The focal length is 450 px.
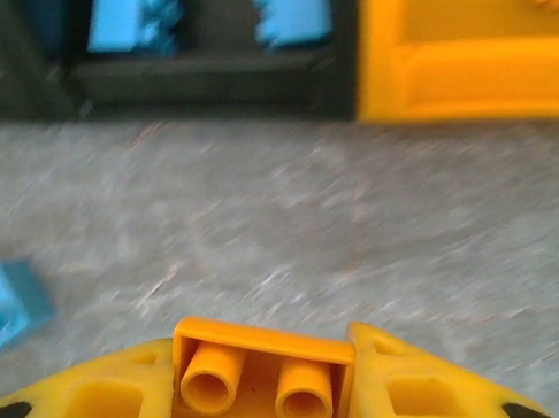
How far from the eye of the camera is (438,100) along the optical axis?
152mm

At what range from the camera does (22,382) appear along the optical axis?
0.21 metres

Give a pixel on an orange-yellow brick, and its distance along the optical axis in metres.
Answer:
[262, 376], 0.084 metres

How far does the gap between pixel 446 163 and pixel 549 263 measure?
0.06 meters

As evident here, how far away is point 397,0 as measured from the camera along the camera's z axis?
0.13 m

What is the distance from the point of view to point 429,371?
0.245ft

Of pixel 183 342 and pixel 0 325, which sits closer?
pixel 183 342

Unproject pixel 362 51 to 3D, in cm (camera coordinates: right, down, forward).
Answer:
(2.6, -5.0, 14.0)

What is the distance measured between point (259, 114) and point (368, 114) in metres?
0.04

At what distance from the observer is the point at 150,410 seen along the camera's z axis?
0.06 metres

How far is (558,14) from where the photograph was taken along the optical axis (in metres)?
0.18

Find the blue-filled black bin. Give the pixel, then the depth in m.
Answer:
(213, 87), 0.159 m

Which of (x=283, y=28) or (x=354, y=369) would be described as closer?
(x=354, y=369)

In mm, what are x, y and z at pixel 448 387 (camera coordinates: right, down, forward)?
(26, 28, 71)

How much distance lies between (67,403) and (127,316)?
149 millimetres

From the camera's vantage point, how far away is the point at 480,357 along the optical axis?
184mm

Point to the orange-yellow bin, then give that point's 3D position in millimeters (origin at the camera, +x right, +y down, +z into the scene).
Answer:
(490,87), at (69, -40, 147)

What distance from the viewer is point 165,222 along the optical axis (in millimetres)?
203

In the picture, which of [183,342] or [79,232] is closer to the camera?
[183,342]

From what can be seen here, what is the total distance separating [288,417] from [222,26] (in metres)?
0.17

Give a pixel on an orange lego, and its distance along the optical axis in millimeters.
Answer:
(262, 349), 77 millimeters
